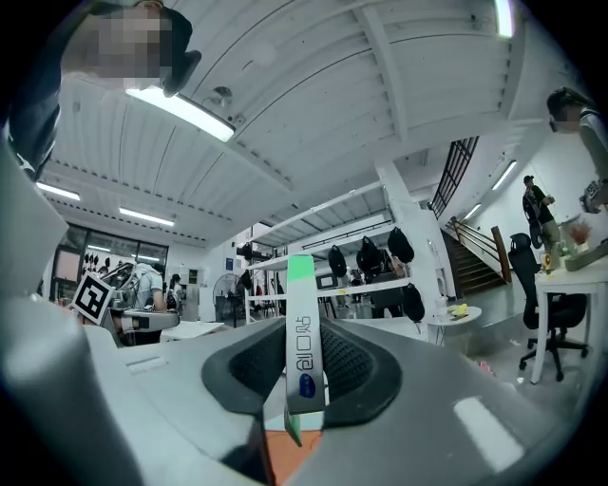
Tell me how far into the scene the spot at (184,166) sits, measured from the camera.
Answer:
1.66 metres
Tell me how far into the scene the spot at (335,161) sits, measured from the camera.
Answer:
2.11 metres
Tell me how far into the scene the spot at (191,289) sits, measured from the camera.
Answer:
3.45 metres
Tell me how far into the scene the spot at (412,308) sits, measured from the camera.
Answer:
0.76 metres
